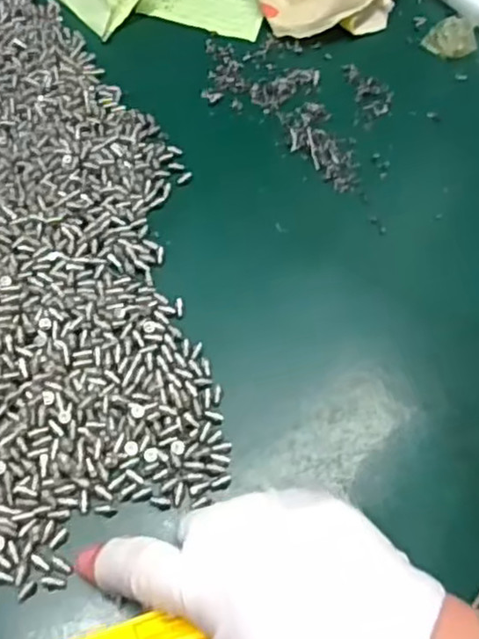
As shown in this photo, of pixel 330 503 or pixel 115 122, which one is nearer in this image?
pixel 330 503

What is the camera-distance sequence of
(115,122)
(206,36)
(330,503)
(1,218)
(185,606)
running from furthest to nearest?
(206,36)
(115,122)
(1,218)
(330,503)
(185,606)

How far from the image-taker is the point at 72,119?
16.37 inches

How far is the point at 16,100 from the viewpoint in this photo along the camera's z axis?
422 mm

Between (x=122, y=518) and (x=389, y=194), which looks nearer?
(x=122, y=518)

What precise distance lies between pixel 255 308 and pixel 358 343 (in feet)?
0.190

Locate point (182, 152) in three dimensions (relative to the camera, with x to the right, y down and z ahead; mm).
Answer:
(-36, -106, 422)

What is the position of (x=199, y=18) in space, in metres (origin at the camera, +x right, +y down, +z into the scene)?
(-0.029, -0.224, 0.484)

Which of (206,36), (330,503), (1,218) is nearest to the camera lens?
(330,503)

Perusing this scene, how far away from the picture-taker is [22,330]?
0.348 meters

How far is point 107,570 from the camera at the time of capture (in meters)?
0.284

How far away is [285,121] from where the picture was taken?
0.445 metres

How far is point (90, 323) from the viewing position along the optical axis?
35.7 centimetres

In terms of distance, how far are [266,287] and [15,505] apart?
0.169m

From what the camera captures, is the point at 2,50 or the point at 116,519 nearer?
the point at 116,519

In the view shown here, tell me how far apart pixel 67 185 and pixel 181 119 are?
92 mm

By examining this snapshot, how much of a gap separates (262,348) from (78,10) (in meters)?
0.297

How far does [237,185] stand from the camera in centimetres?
41.4

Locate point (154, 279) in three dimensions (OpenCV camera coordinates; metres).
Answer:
(-0.048, -0.022, 0.376)

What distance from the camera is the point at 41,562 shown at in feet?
0.999

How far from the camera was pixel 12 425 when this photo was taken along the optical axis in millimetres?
327

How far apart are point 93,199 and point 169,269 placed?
0.065 m

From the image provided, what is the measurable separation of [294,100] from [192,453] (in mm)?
252
